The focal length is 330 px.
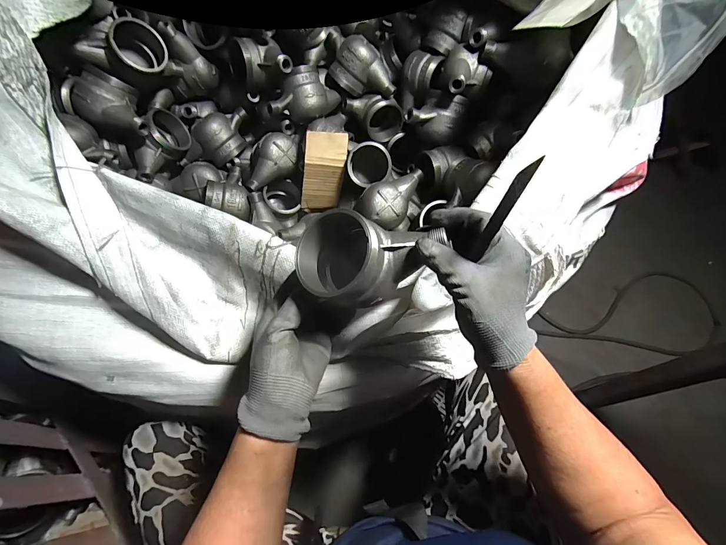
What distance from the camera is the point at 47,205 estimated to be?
35.0 centimetres

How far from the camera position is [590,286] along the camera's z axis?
3.900 feet

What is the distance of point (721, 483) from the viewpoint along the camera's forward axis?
3.117 feet

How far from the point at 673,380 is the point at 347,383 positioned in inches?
25.75

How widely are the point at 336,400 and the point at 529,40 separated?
57.3 cm

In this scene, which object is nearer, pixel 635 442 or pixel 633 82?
pixel 633 82

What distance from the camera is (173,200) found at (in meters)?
0.385

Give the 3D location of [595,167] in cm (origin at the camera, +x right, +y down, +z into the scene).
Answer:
(25.6, -11.6, 36.7)

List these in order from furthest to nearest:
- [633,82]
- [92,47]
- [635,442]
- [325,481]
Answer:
1. [635,442]
2. [325,481]
3. [92,47]
4. [633,82]

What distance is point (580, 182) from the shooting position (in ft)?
1.199

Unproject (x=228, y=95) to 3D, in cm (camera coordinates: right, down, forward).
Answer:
(-26.4, -34.9, 65.6)

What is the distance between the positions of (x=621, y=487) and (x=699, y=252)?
1597mm

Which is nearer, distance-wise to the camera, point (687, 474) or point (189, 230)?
point (189, 230)

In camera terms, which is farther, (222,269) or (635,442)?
(635,442)

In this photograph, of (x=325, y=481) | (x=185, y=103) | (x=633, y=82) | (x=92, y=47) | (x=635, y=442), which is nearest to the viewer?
(x=633, y=82)

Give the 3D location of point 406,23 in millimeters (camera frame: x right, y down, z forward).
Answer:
(83, -476, 637)

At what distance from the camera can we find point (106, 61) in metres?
0.517

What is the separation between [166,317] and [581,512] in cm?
44.7

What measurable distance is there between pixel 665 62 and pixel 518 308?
29.6 cm

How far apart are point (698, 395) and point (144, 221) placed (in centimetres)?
142.5

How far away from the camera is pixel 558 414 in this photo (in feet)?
0.883

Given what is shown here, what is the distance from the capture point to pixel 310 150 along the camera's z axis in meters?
0.582

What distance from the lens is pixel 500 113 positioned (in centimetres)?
53.8
